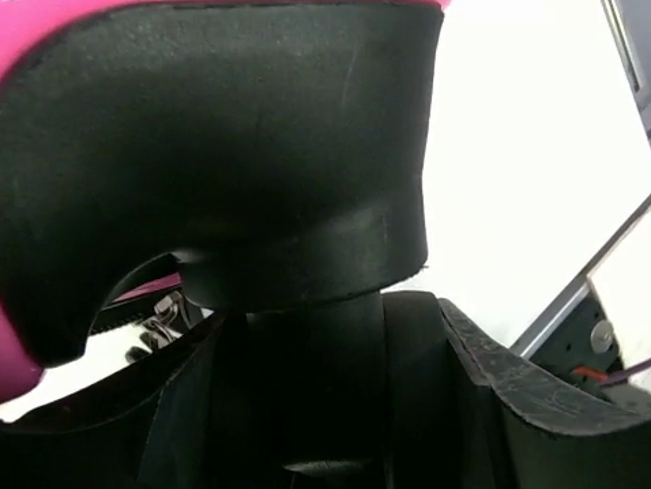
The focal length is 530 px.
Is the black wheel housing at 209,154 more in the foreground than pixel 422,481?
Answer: yes
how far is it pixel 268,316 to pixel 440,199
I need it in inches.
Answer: about 11 inches
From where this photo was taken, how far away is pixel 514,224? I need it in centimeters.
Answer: about 39 centimeters
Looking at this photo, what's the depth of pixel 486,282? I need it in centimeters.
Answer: about 39 centimeters
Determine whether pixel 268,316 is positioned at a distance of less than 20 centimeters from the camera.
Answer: yes
